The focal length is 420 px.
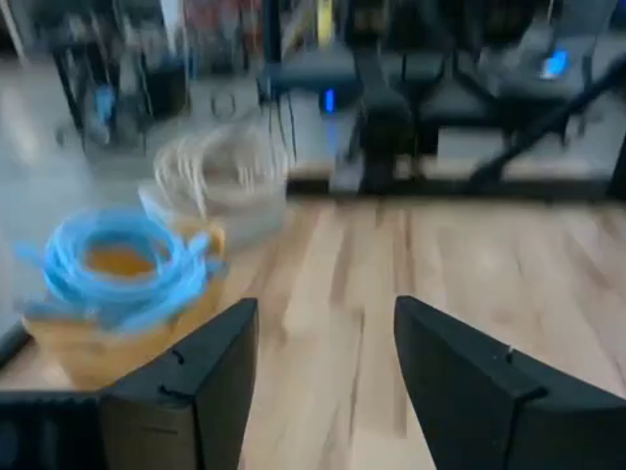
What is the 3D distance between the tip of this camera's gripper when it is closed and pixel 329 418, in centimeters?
27.9

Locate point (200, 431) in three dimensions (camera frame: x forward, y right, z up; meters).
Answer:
(0.062, -0.017, -0.030)

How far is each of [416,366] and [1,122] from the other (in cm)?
472.4

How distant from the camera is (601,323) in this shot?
43.0 cm

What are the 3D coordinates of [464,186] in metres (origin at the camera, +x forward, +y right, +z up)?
(0.691, 0.241, 0.078)

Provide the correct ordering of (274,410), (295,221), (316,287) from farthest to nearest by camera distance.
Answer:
(295,221)
(316,287)
(274,410)

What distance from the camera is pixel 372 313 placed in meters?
0.46

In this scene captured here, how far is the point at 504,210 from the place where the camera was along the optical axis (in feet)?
2.09

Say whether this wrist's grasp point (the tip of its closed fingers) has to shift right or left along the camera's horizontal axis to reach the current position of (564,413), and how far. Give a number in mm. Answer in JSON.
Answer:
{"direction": "right", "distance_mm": 27}

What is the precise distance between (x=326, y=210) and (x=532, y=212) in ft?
0.98

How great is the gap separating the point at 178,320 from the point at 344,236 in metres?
0.28

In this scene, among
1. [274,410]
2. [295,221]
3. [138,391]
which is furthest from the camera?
[295,221]

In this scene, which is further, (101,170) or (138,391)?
(101,170)

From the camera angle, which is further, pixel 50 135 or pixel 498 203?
pixel 50 135

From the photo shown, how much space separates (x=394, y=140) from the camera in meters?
0.66

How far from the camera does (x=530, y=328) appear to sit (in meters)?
0.43

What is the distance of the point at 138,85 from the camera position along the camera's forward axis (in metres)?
3.48

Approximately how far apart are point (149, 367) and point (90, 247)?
16.84 inches

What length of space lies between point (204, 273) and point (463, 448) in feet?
1.28

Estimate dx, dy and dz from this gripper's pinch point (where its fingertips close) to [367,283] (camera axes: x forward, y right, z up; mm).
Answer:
(398, 60, -38)

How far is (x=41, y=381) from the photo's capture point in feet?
1.20

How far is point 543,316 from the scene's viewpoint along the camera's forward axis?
0.44 metres

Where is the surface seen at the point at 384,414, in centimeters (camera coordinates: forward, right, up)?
(35.5, 5.9, -15.0)

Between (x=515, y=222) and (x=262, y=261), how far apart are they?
35.5 centimetres

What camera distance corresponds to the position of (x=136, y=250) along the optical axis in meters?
0.49

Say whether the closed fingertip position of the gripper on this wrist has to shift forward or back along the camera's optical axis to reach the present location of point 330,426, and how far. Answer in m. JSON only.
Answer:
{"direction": "forward", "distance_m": 0.238}
